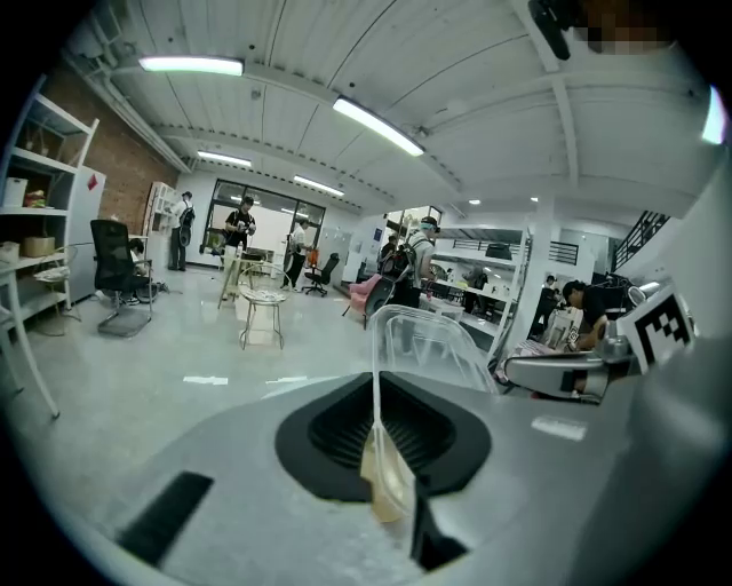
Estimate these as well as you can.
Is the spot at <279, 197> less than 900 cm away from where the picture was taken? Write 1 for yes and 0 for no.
1
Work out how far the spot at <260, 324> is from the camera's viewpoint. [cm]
186.0 cm
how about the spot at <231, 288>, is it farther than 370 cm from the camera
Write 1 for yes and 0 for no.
0
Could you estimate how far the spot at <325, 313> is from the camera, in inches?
112.0 in
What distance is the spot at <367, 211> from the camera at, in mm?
5207 mm
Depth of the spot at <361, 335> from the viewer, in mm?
2353 mm
